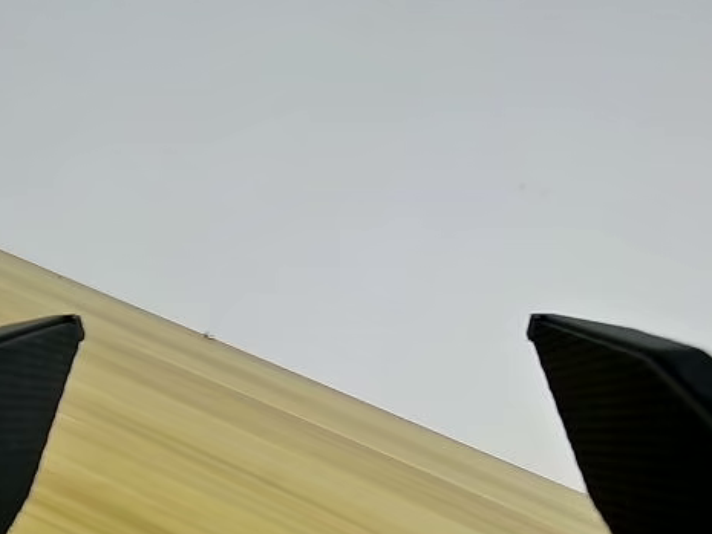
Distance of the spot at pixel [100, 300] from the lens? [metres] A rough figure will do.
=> roughly 0.69 m
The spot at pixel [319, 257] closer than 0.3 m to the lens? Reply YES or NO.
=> NO
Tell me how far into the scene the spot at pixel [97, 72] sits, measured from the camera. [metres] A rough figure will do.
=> roughly 0.73 m
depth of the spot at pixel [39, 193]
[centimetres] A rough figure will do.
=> roughly 74 cm
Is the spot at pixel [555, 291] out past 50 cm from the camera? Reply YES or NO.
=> YES
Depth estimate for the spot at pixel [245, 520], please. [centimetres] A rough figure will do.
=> roughly 30 cm
